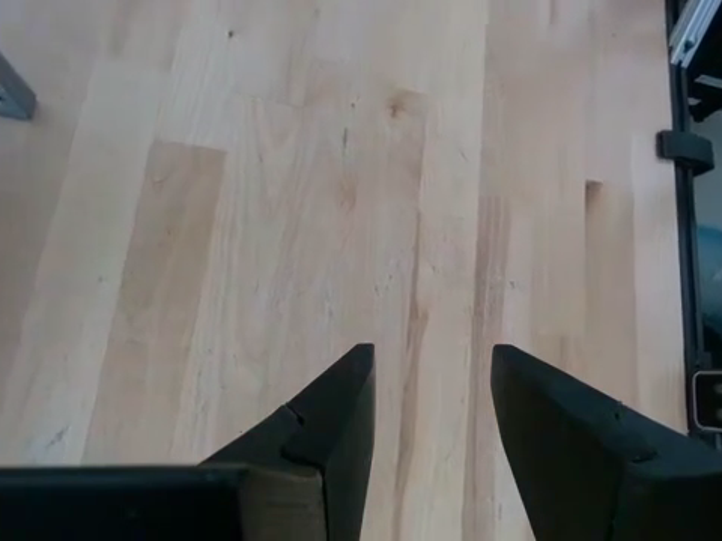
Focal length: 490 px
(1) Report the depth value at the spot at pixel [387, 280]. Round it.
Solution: I'd estimate 34 centimetres.
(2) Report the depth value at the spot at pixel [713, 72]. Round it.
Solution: I'd estimate 58 centimetres.
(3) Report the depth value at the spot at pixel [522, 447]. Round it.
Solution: I'd estimate 9 centimetres.
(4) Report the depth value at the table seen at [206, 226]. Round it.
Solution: I'd estimate 33 centimetres.
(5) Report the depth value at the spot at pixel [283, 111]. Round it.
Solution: I'd estimate 35 centimetres.
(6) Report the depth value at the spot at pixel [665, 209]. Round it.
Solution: I'd estimate 40 centimetres.
